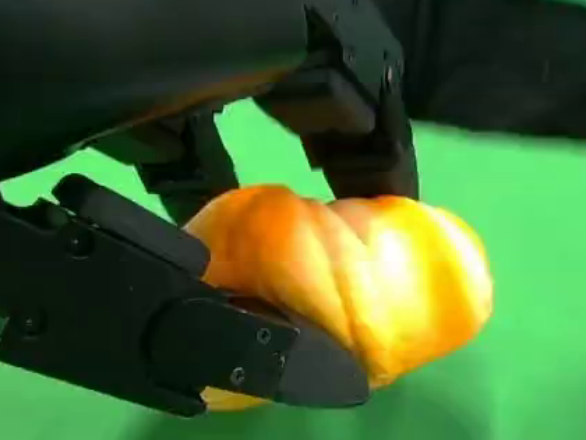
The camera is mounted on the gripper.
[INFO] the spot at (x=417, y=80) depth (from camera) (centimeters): 71
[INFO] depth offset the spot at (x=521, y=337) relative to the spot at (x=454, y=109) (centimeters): -50
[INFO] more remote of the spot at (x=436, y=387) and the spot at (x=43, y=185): spot at (x=43, y=185)
